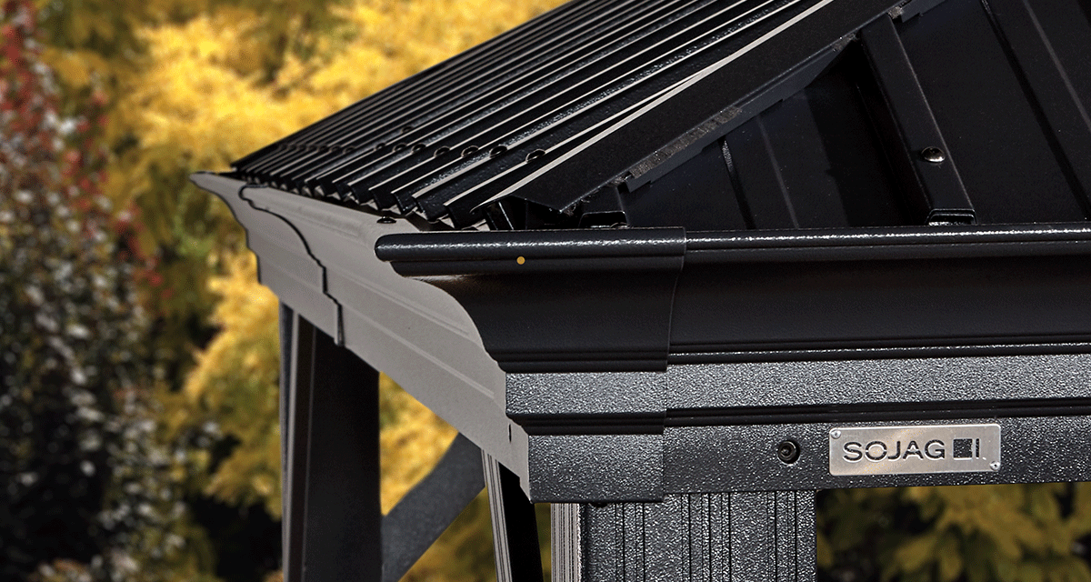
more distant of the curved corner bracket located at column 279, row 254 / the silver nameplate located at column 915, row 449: the curved corner bracket
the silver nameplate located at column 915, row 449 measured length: 0.09 m
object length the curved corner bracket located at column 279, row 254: 0.19 m
